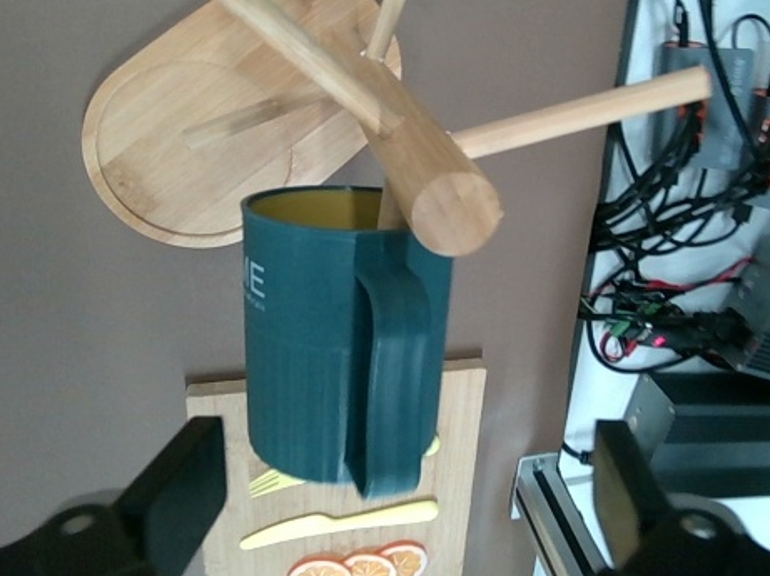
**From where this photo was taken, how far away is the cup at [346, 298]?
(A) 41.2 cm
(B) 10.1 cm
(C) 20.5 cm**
(C) 20.5 cm

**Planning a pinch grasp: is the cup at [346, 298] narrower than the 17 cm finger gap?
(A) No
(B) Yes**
(B) Yes

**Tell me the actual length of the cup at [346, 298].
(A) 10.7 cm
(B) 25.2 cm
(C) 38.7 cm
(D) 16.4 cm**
(A) 10.7 cm

